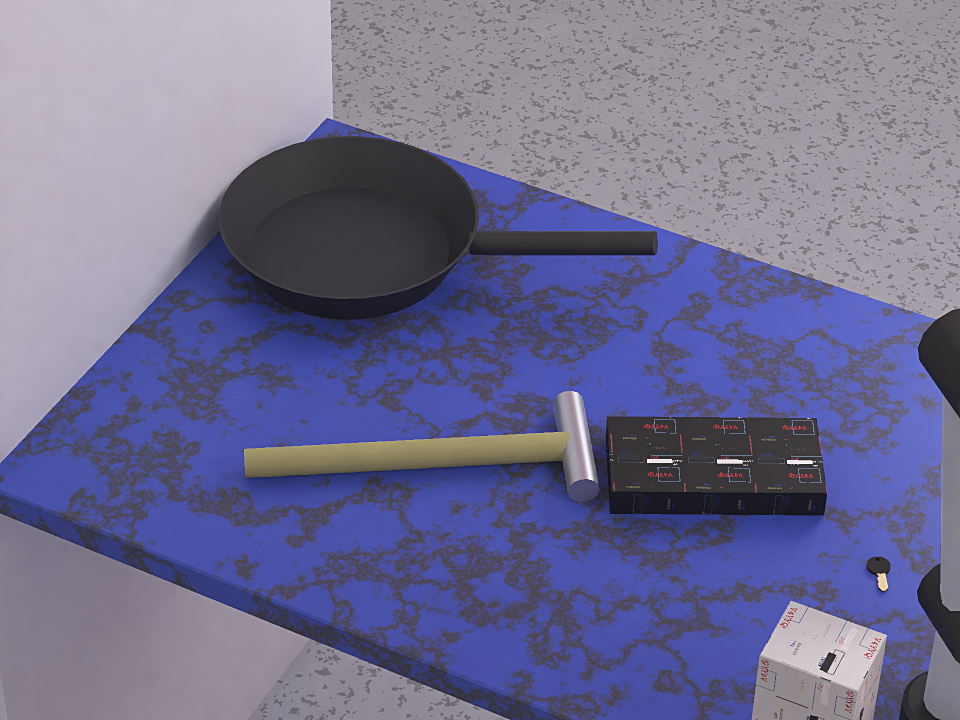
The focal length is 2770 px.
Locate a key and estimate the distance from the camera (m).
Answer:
[879, 570], 2.277 m

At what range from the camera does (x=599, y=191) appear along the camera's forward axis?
12.380ft

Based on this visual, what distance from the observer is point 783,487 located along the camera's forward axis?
231.3 cm

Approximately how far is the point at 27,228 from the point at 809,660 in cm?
73.8

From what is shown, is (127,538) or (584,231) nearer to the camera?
(127,538)

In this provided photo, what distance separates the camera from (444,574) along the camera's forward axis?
2.27 m

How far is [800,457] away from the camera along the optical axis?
2340 millimetres

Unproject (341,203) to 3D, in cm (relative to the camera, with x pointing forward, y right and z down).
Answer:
(262.5, -13.1, -14.9)

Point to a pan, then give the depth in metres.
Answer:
(372, 227), 2.599 metres

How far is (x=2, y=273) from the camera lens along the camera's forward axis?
2259 millimetres

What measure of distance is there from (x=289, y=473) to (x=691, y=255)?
0.47m

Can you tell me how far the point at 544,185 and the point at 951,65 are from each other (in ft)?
2.18

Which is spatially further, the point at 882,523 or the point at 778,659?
the point at 882,523

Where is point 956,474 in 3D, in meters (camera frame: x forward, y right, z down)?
(1.934, 0.333, 0.080)

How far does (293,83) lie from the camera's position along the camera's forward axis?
8.658ft

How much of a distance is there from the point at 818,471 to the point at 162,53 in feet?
2.19

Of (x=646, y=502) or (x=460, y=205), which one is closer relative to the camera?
(x=646, y=502)

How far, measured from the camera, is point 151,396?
2425 mm

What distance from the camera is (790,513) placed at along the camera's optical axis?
2325mm
